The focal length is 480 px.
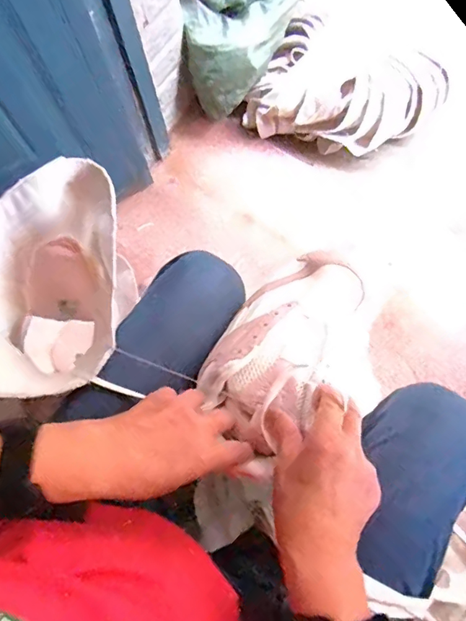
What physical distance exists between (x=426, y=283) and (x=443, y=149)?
0.333 metres

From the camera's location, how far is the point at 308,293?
1.479 ft

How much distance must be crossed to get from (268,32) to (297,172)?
0.287 metres

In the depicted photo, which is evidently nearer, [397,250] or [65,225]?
[65,225]

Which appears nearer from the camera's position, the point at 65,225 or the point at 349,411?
the point at 349,411

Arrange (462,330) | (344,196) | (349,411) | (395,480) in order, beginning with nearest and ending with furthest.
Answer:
(349,411) → (395,480) → (462,330) → (344,196)

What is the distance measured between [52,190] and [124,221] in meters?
0.590

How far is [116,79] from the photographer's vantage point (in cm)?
84.9

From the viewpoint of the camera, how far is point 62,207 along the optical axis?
1.457ft

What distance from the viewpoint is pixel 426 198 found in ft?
3.427

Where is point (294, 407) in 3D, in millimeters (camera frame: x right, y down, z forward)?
(51, 81, 401)

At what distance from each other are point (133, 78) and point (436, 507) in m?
0.838

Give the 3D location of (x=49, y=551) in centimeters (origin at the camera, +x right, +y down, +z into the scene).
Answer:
(-11.8, 15.4, 30.4)

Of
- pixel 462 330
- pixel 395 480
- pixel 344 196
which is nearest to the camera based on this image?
pixel 395 480

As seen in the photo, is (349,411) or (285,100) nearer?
(349,411)

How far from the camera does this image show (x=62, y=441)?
319 millimetres

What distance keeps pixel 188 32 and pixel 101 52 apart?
0.245m

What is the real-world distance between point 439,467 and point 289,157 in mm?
821

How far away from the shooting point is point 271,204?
1.036 m

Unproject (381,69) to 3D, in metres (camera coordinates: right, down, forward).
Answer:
(0.310, -0.504, 1.003)

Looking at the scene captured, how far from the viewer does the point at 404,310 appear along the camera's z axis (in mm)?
968

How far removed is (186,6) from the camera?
0.952 m

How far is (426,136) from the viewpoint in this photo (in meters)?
1.093
